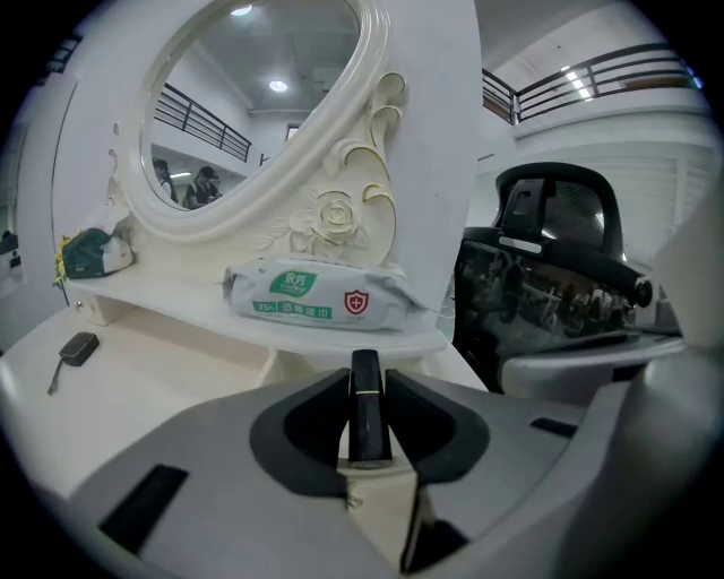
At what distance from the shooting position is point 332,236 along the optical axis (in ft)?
0.684

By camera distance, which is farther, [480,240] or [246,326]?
[480,240]

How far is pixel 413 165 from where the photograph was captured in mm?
237

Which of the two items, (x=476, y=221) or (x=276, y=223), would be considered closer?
(x=276, y=223)

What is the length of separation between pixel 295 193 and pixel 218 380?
0.253 m

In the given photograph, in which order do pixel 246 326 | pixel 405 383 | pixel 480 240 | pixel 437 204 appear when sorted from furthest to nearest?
pixel 480 240
pixel 437 204
pixel 246 326
pixel 405 383

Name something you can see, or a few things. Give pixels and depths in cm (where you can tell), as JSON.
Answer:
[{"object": "black lipstick tube", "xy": [368, 406], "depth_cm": 9.1}, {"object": "ornate mirror", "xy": [261, 102]}]

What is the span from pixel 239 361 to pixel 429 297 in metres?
0.337

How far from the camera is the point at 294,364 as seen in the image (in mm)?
162

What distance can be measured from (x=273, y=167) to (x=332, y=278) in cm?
17.3

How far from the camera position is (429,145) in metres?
0.226

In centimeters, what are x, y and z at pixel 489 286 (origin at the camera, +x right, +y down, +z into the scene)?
(32.1, -0.5, 38.2)

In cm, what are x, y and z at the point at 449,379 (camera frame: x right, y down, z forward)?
(13.0, 13.9, 22.7)

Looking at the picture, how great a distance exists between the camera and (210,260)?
8.36 inches

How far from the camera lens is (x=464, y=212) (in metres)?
0.277

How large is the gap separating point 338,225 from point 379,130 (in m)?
0.145

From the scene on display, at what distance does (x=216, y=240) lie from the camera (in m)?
0.200

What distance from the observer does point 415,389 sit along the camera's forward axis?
74 millimetres
